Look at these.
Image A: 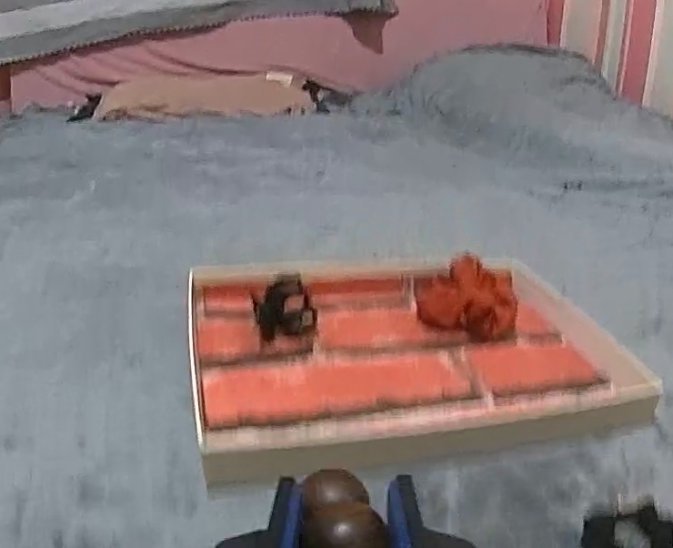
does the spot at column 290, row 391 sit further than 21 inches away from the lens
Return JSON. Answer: {"estimate": false}
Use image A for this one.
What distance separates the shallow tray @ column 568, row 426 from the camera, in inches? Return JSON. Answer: {"estimate_in": 13.6}
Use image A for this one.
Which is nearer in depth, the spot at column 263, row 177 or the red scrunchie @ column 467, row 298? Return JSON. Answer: {"estimate": "red scrunchie @ column 467, row 298"}
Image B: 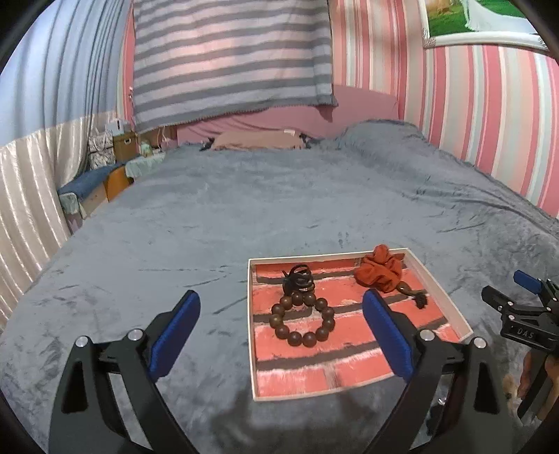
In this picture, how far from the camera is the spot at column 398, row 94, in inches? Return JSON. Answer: {"estimate_in": 60.9}
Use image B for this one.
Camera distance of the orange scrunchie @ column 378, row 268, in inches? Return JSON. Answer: {"estimate_in": 13.5}
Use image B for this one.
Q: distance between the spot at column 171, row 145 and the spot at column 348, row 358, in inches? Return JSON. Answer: {"estimate_in": 77.1}
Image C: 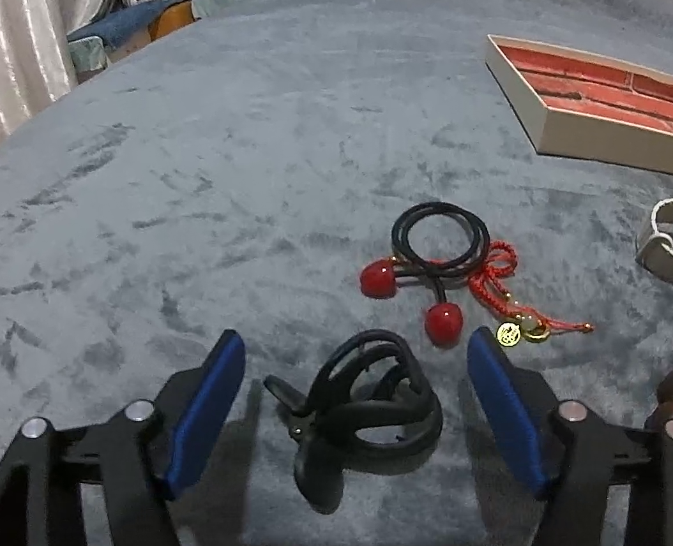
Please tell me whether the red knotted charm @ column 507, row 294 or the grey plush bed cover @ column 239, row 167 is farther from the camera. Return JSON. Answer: {"estimate": "grey plush bed cover"}
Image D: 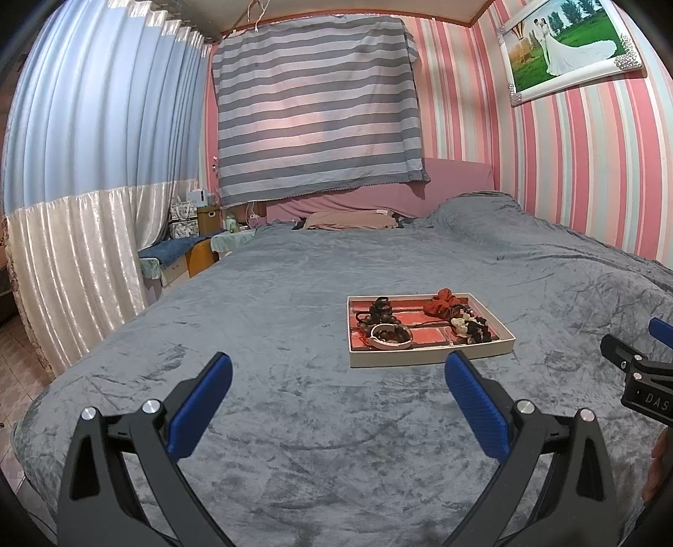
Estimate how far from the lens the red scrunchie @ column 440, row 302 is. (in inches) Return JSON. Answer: {"estimate_in": 22.7}
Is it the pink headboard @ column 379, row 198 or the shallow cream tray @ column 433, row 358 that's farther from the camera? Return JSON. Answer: {"estimate": "pink headboard"}
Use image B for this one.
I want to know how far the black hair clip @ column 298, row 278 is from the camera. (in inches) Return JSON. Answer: {"estimate_in": 13.0}
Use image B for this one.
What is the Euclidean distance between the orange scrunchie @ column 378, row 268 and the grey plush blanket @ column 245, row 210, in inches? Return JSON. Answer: {"estimate_in": 15.7}
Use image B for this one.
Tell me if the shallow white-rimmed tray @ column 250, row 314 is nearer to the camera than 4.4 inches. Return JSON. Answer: {"estimate": false}
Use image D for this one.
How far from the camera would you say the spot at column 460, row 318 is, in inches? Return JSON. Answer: {"estimate_in": 21.9}
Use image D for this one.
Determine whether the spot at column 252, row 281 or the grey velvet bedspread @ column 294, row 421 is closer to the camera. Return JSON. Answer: {"estimate": "grey velvet bedspread @ column 294, row 421"}
